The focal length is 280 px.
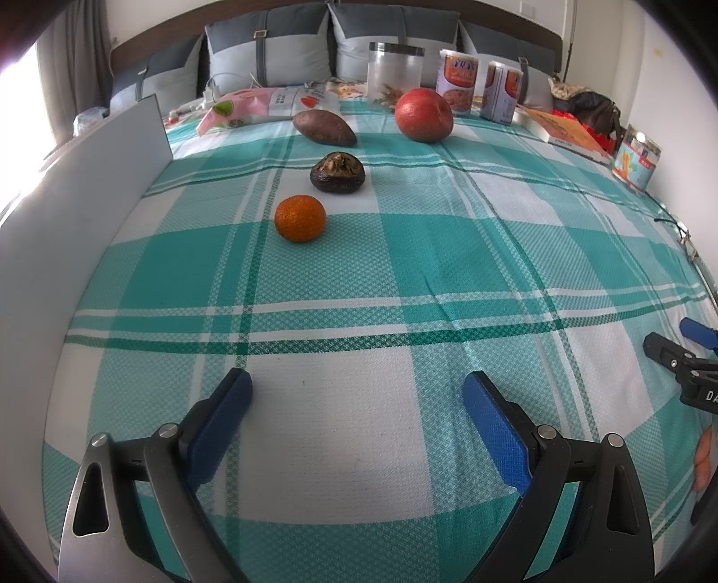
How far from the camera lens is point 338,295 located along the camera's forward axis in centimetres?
14.3

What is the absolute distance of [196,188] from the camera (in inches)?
8.58

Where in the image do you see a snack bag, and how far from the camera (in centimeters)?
[269,101], 30.3 centimeters

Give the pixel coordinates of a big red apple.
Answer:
(423, 115)

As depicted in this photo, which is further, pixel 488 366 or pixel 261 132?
pixel 261 132

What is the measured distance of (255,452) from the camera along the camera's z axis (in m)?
0.095

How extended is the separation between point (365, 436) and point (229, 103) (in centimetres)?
42.8

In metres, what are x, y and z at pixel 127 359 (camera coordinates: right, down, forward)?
(-0.129, 0.036, 0.115)

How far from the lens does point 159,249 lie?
0.168 meters

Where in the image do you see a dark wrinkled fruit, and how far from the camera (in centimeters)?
[338,173], 18.7 centimeters

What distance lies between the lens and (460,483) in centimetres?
8.6

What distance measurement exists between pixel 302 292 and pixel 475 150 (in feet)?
0.904

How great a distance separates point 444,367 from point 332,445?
0.060 metres

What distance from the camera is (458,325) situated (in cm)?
13.2

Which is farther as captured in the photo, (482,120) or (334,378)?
(482,120)

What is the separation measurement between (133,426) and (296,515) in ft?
0.298

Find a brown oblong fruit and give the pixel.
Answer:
(324, 128)

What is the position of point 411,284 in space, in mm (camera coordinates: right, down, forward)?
(30, -7, 148)

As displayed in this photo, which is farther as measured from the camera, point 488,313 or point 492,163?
point 492,163

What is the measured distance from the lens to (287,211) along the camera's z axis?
6.13 inches

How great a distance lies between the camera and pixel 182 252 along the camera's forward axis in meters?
0.165

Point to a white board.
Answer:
[76,197]
